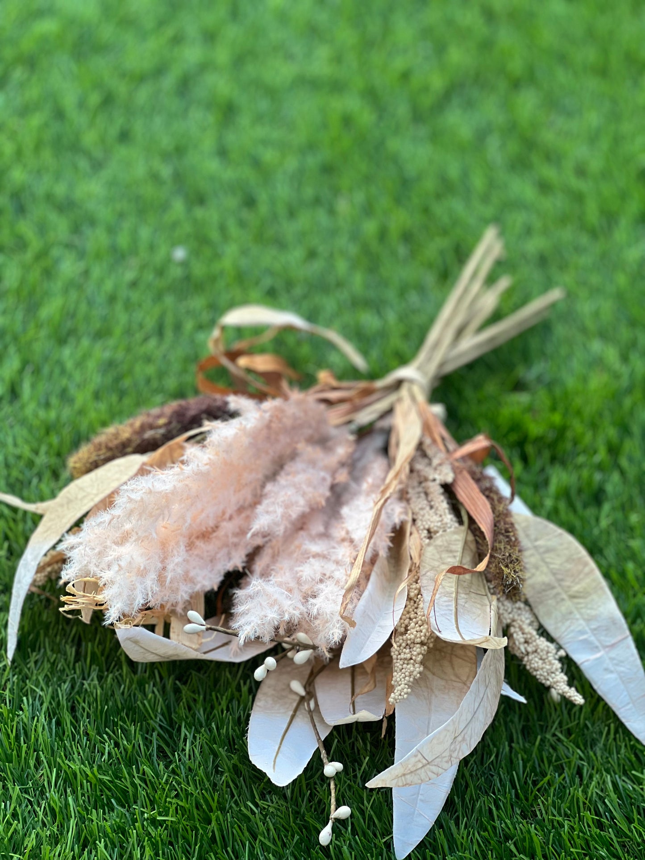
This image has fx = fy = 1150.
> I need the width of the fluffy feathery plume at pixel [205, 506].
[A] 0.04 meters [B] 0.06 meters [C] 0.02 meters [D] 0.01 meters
[B]
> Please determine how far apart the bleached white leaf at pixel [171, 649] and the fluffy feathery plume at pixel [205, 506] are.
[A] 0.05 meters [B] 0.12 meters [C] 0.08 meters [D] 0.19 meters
[C]
